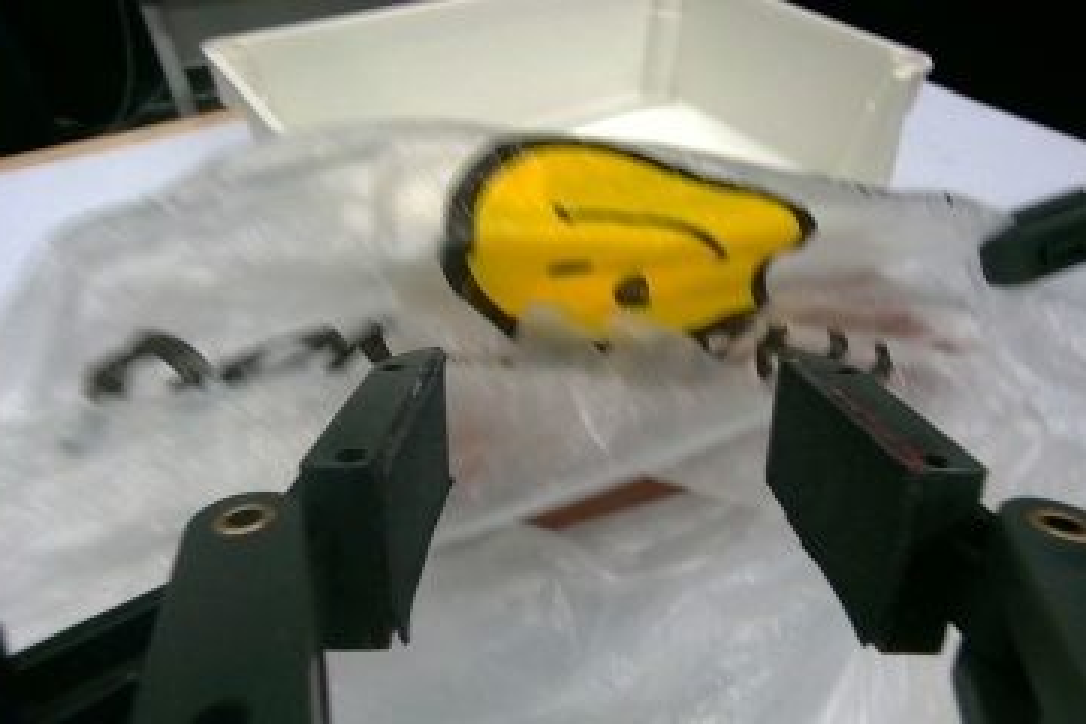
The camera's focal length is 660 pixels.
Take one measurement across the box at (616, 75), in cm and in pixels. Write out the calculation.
True size: about 33.1 cm
Opposite edges: (206, 43), (913, 99)
Size in the image = sqrt((913 - 206)^2 + (99 - 43)^2) = 709 px
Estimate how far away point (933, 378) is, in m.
0.268
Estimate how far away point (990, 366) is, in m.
0.282
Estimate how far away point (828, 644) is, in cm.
19.5
